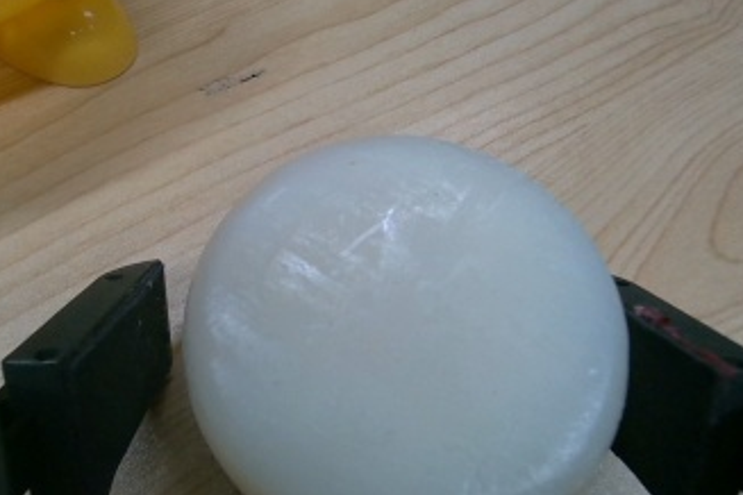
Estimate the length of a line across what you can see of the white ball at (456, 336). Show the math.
Real size ≈ 6.0 cm
Opposite edges: (182, 336), (628, 336)
Apparent size = 628 - 182 = 446 px
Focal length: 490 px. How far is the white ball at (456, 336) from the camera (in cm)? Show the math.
Distance = focal length × real size / apparent size = 490 × 6.0 / 446 = 6.6 cm
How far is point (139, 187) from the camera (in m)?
0.12
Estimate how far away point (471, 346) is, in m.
0.06
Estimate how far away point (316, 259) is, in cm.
6.6
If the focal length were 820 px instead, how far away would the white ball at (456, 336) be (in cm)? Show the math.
Distance = focal length × real size / apparent size = 820 × 6.0 / 446 = 11.0 cm
